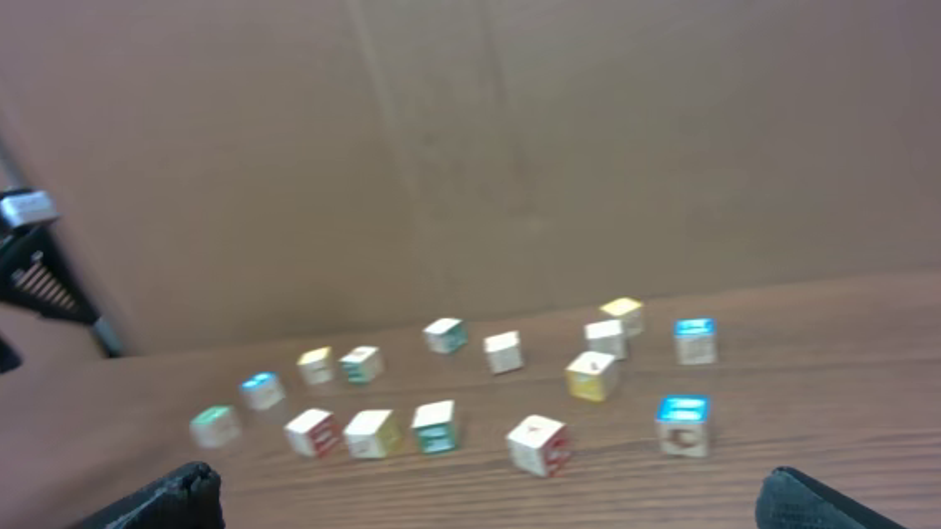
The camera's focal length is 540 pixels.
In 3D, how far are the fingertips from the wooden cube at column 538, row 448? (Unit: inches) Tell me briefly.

Approximately 11.7 in.

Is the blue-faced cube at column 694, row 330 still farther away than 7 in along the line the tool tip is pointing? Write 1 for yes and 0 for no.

1

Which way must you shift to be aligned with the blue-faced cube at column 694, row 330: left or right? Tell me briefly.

Should be right.

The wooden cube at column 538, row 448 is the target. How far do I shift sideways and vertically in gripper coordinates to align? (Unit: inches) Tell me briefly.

You'd move 0.9 in right and 7.3 in down.

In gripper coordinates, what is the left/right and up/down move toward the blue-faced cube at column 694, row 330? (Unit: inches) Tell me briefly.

You'd move 6.5 in right and 6.0 in down.

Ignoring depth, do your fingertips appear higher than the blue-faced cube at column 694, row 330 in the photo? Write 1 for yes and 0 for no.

0.

